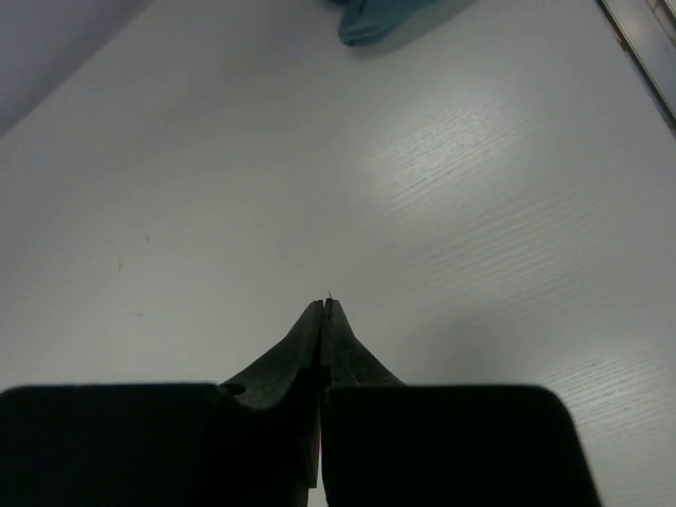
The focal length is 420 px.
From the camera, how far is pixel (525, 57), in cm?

29.6

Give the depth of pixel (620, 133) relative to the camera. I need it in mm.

282

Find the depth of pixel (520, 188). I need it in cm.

30.2

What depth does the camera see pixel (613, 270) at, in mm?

288

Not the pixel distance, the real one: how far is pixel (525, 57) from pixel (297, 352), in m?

0.294

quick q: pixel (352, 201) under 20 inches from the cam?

Yes

